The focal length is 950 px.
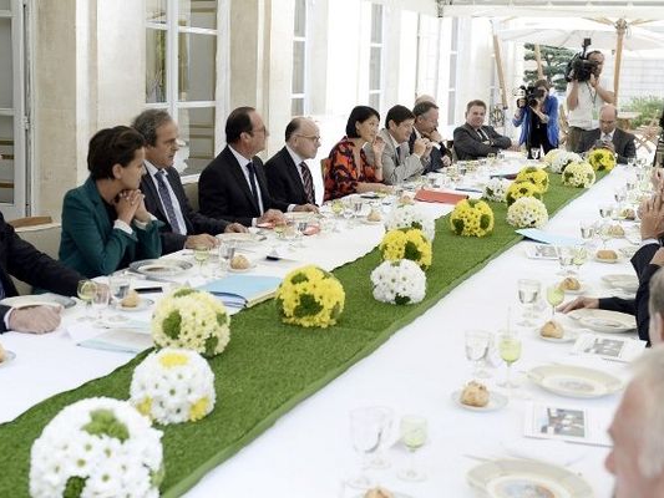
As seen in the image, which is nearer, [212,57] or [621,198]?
[621,198]

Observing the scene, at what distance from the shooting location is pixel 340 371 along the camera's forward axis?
2.55 m

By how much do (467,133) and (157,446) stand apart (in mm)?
8251

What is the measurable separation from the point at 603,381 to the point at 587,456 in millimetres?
490

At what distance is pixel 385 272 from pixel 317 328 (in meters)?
0.46

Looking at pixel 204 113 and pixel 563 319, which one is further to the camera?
pixel 204 113

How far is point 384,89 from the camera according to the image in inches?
514

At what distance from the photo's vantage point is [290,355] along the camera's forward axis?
2.64 metres

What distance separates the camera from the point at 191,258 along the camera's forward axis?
3.99 m

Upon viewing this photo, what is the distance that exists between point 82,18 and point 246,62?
8.37ft

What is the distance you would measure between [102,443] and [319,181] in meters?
9.99

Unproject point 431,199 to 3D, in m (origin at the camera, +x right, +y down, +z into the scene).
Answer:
(0.64, -0.31, 6.08)

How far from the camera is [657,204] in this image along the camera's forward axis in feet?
12.4

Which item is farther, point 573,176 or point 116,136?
point 573,176

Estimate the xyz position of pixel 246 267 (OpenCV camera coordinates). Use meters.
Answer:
(-0.34, 0.07, 3.79)

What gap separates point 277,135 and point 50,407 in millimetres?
7047

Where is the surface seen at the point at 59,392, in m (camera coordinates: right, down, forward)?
(-0.67, 0.35, 2.32)

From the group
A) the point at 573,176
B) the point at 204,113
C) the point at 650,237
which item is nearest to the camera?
the point at 650,237

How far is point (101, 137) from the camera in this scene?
3.96m

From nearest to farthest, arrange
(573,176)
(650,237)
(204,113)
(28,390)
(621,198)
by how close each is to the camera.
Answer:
(28,390), (650,237), (621,198), (573,176), (204,113)

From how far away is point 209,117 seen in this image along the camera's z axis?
8607mm

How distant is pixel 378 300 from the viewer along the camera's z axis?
332 cm

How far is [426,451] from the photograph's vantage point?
80.9 inches
